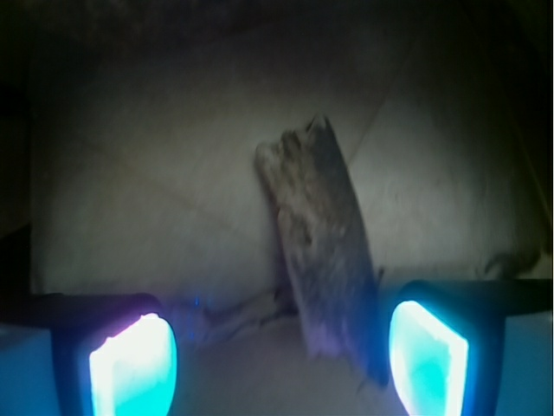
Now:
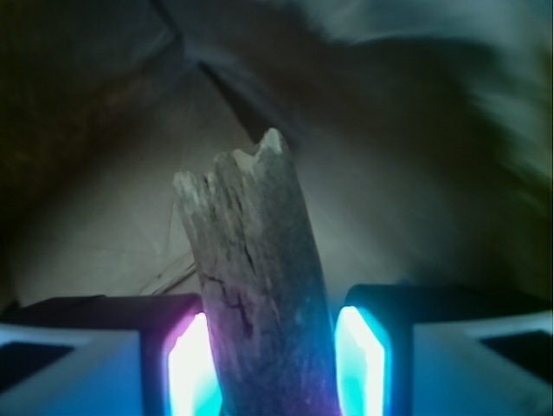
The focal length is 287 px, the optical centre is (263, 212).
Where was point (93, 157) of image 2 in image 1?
[224, 56]
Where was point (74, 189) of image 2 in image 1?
[175, 96]
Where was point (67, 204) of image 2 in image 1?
[156, 116]
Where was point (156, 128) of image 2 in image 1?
[347, 52]
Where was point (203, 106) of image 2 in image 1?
[438, 51]
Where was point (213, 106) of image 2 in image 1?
[453, 58]
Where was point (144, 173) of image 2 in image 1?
[303, 118]
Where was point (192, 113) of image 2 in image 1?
[416, 55]
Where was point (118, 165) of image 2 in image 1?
[263, 86]
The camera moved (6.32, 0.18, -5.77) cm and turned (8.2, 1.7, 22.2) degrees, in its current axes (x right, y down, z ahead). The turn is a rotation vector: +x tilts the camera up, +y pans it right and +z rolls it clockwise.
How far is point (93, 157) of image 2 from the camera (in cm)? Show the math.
Match in image 1: (224, 56)
Lens distortion: too large to triangulate
Depth by eye ≈ 15.4 cm
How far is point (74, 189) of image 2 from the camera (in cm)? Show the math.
Match in image 1: (175, 96)
Lens distortion: too large to triangulate
Depth by eye ≈ 15.3 cm
